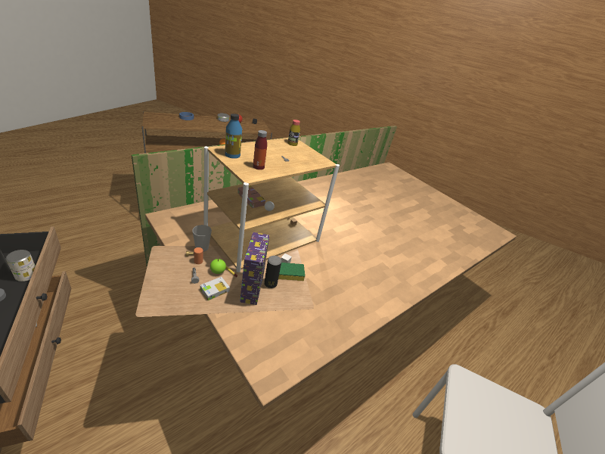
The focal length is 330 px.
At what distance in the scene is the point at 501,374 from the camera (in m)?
2.014

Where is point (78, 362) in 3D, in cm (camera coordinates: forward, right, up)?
(162.0, -111.7, -67.2)

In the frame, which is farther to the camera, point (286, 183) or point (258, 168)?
point (286, 183)

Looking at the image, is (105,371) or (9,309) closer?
(9,309)

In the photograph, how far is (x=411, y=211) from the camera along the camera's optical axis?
200.3 centimetres

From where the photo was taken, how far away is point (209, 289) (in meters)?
1.200

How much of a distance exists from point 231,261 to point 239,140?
0.496 m

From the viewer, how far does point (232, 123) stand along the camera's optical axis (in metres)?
1.165

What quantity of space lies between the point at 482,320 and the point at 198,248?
210.6 centimetres

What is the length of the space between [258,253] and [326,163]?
1.610 ft

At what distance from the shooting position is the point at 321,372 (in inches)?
71.18

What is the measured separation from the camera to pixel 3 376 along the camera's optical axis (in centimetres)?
93.5

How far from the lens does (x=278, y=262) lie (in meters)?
1.224

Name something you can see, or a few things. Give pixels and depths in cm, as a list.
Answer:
- box (214,288): 120.7 cm
- bottle (260,150): 115.3 cm
- can (272,272): 123.4 cm

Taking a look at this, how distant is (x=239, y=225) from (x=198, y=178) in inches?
21.95

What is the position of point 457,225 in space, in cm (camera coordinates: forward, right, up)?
(196.3, 93.8, 0.7)

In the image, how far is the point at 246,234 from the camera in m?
1.515
